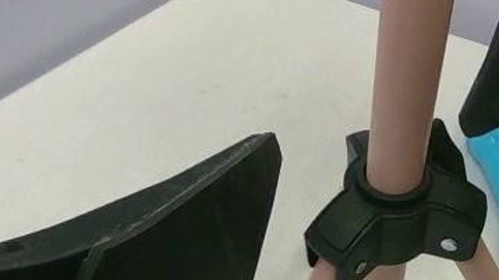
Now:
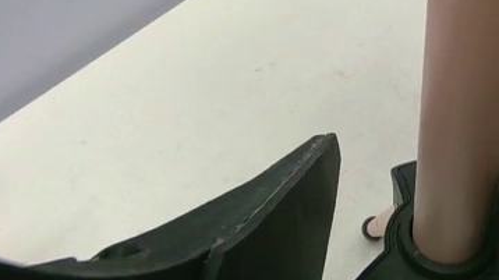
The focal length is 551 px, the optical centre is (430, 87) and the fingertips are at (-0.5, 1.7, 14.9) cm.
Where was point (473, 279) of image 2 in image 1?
[414, 205]
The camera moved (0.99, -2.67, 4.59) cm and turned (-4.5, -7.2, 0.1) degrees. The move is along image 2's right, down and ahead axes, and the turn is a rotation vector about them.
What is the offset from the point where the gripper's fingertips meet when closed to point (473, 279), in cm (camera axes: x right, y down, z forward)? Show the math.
Match in image 1: (414, 205)
Lens distortion: small
Without the rotation = (414, 205) rotated by (4.5, 7.2, -0.1) degrees = (483, 161)
Shift in y = 161 - 279 = -118 px
Pixels from centre = 161 - 87 = 74 px
Depth = (focal length × move down - pixels from centre × move ahead) / shift = (551 × (-2.67) - 74 × 4.59) / (-118) = (-1471.17 - 339.66) / (-118) = -1810.83 / (-118) = 15.3 cm
Right of the camera = (x - centre x) × depth / focal length = (473 - 430) × 15.3 / 551 = 1.2 cm
Down from the camera = (y - centre y) × depth / focal length = (279 - 87) × 15.3 / 551 = 5.3 cm
Offset = (right, down, depth) - fingertips = (1.2, 5.3, 15.3) - (-0.5, 1.7, 14.9) = (1.7, 3.6, 0.4) cm
Would closing now pinch that exact spot? no
